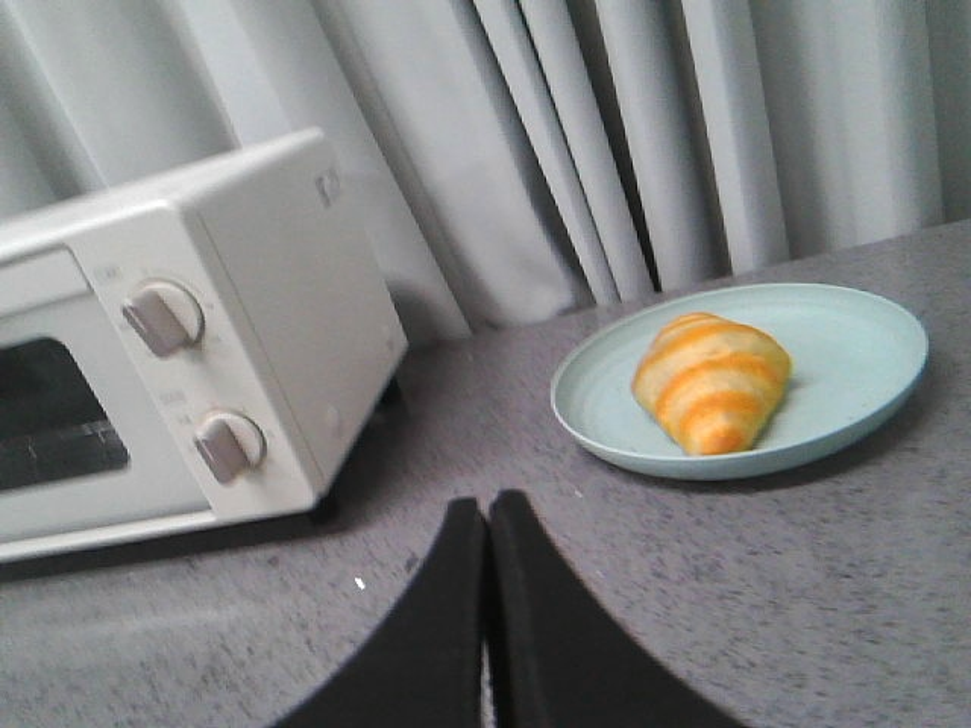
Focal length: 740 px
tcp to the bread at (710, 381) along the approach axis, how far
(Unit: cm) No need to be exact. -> Roughly 25 cm.
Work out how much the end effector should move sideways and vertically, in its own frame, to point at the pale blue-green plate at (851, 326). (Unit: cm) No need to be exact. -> Right 22 cm and down 7 cm.
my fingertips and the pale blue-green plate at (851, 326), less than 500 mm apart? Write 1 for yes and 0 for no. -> 1
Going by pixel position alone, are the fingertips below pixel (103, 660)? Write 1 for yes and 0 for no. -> 0.
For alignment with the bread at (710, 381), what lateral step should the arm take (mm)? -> Right 114 mm.
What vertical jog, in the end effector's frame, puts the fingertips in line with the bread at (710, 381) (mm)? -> Down 78 mm.
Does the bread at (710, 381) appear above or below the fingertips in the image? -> Above.
